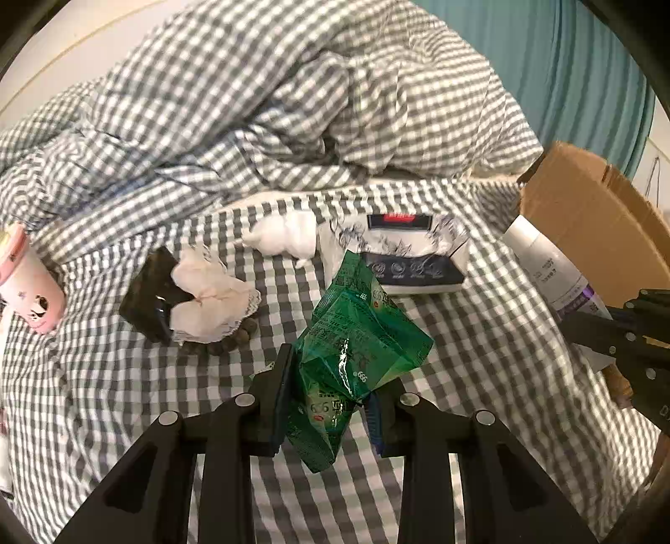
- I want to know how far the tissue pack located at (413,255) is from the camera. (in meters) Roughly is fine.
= 0.19
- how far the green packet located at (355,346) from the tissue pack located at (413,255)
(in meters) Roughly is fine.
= 0.12
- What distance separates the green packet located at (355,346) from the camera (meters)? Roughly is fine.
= 0.10
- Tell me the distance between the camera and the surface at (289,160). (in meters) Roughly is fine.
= 0.32
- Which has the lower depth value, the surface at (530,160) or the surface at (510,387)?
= surface at (510,387)
